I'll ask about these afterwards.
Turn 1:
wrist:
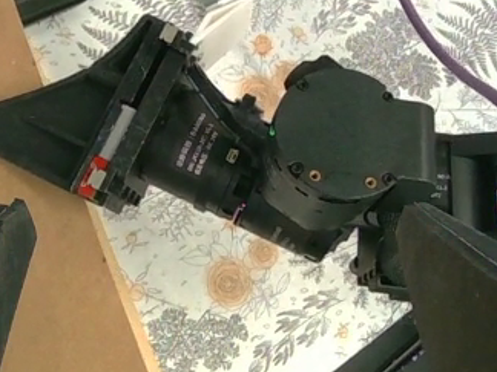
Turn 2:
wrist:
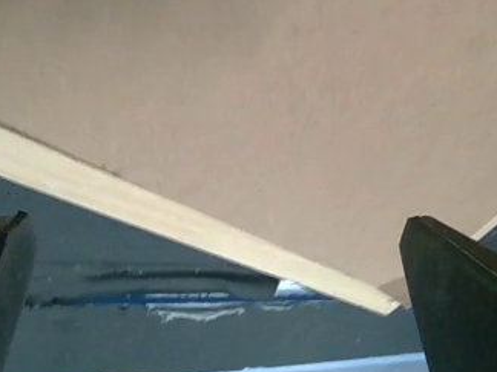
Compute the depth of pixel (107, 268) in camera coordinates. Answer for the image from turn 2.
26.0cm.
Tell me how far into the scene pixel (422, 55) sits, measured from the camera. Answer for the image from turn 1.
70.2cm.
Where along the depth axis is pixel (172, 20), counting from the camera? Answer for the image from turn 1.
59.0cm.
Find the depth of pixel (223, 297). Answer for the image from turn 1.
54.3cm.
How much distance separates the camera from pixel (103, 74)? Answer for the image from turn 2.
17.6cm.
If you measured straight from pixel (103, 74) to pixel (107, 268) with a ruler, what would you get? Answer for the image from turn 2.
10.6cm.
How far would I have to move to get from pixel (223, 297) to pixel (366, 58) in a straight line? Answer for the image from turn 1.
29.0cm.
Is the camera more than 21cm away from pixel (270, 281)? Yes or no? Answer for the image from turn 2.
Yes.
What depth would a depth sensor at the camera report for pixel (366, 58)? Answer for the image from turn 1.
67.0cm.
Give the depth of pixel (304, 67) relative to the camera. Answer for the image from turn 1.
27.4cm.
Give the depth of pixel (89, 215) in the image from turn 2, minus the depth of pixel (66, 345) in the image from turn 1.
-10.2cm.
